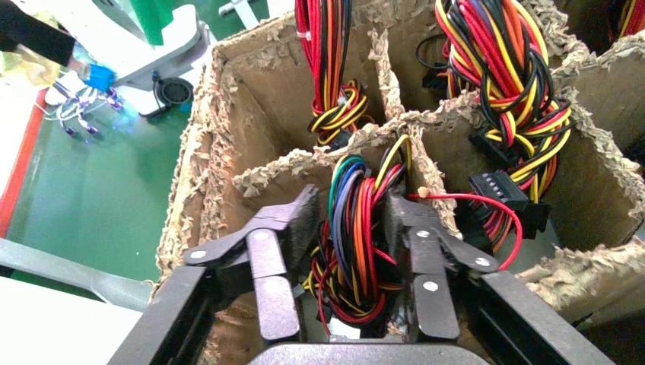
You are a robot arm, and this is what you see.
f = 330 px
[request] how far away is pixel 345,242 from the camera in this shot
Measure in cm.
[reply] 16.2 centimeters
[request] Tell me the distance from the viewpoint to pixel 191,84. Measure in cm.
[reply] 176.5 centimeters
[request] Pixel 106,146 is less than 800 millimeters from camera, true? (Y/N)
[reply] N
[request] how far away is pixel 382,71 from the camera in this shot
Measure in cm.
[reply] 18.6 centimeters
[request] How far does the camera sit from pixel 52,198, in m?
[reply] 1.909 meters
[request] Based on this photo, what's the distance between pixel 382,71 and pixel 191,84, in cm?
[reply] 181.1 centimeters
